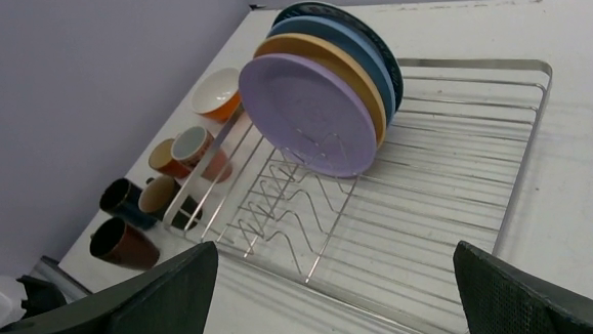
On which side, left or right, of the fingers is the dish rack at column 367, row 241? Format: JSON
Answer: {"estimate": "right"}
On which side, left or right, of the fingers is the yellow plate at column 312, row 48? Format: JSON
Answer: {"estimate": "left"}
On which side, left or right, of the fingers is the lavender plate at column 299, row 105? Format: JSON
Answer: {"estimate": "left"}
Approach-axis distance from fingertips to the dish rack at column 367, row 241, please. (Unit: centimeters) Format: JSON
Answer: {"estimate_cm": 19.2}
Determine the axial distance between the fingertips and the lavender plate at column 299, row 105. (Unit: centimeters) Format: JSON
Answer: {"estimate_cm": 33.2}
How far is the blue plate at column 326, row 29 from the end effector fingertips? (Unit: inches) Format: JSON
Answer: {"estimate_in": 14.1}
